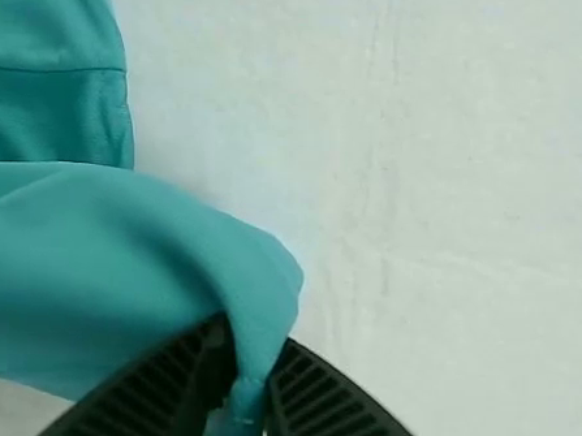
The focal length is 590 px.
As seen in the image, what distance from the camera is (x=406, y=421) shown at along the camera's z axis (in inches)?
9.37

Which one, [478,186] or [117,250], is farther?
[478,186]

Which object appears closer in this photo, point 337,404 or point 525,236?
point 337,404

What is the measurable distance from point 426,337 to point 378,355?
21 millimetres

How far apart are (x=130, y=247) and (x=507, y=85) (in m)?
0.172

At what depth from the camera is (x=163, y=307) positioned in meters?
0.139

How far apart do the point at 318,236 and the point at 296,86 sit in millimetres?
59

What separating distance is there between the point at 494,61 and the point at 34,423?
23.1 centimetres

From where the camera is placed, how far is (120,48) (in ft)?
0.718

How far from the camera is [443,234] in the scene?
239mm

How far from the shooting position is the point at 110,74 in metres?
0.214

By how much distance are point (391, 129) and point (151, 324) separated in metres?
0.137

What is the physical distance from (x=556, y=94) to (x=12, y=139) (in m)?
0.210

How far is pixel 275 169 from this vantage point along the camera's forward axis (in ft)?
0.763

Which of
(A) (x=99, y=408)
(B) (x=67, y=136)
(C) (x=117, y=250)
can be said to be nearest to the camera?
(A) (x=99, y=408)

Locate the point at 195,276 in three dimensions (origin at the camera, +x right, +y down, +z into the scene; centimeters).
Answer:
(-2.3, 1.4, 13.8)

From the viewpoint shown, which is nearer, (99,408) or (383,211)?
(99,408)

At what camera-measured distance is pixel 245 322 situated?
128 mm

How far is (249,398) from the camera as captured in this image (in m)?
0.116

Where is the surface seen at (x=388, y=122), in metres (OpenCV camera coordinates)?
(0.039, -0.038, 0.238)

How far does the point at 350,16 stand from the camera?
0.776ft

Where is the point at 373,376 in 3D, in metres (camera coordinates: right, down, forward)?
(0.033, 0.064, 0.236)

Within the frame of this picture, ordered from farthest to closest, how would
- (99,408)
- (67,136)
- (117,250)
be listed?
(67,136) → (117,250) → (99,408)
